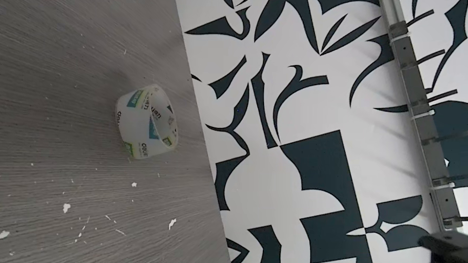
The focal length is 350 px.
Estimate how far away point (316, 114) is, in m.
0.800
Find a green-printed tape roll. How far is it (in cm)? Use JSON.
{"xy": [148, 123], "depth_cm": 43.1}
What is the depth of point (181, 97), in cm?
72.8
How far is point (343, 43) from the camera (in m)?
0.782
